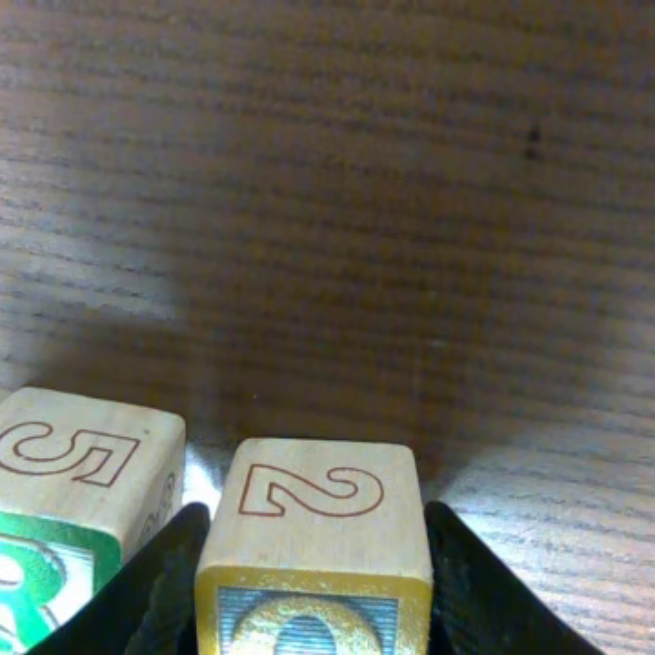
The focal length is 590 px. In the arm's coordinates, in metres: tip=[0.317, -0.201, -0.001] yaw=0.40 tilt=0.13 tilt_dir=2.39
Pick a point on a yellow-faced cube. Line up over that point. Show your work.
Yellow-faced cube: pixel (313, 579)
Going straight down, the gripper lands at: (302, 537)
Offset right in the image ≈ 0.003 m
Offset up in the image ≈ 0.012 m, after correcting for the viewing angle (in raw pixels, the point is below the landing spot)
Image right, in the arm's axes = (cos(yaw), sin(yaw)) = (cos(0.40), sin(0.40)) = (0.921, 0.389)
Image up, in the arm's axes = (-sin(yaw), cos(yaw)) = (-0.389, 0.921)
Move = offset right · image right + offset up · image up = 0.003 · (0.921, 0.389) + 0.012 · (-0.389, 0.921) = (-0.002, 0.012) m
Target = tip + move = (0.317, -0.201) + (-0.002, 0.012) = (0.315, -0.189) m
Distance to move = √((-0.002)² + 0.012²) = 0.012 m
Lined up before moving (within 0.02 m)? 0.012 < 0.02, so yes
